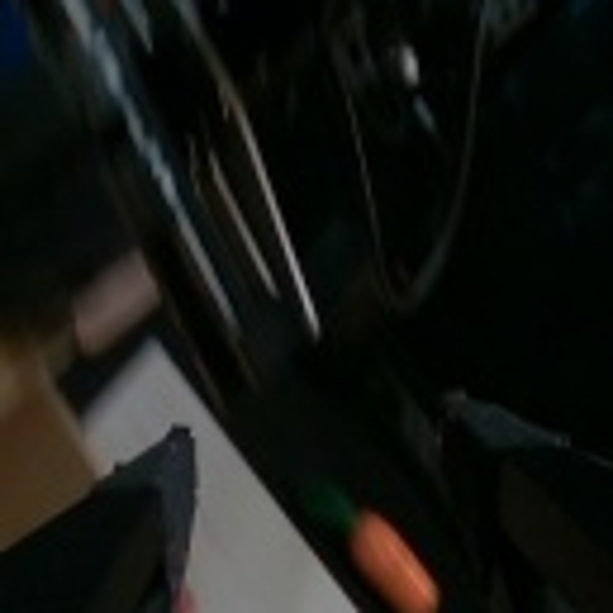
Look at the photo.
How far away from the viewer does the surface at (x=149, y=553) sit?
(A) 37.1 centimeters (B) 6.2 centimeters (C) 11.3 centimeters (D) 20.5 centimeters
(C) 11.3 centimeters

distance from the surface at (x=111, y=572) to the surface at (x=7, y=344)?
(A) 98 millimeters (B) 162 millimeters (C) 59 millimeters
(B) 162 millimeters

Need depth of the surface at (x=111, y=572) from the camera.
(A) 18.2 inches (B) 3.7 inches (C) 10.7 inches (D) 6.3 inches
(B) 3.7 inches

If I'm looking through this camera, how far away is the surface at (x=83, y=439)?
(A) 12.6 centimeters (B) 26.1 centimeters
(B) 26.1 centimeters

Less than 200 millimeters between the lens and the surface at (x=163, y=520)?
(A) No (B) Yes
(B) Yes

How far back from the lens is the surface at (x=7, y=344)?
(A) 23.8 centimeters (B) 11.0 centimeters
(A) 23.8 centimeters

